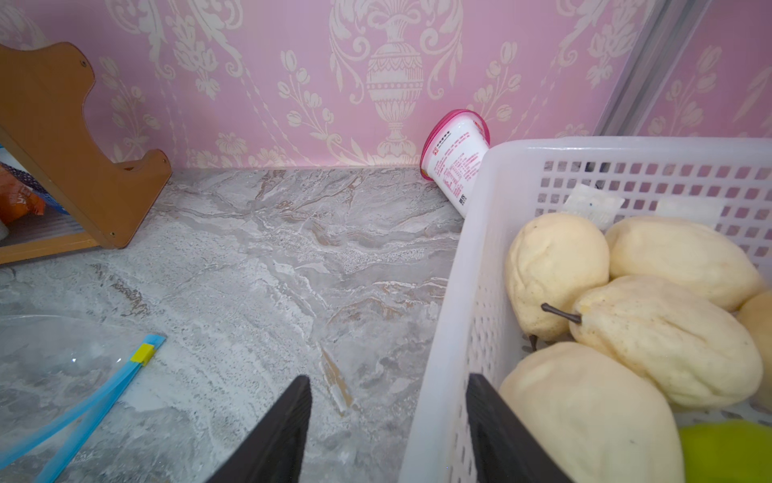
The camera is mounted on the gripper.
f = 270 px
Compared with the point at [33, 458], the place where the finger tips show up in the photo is higher.
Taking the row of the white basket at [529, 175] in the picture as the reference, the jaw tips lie below it.
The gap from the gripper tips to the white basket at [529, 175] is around 199 millimetres.
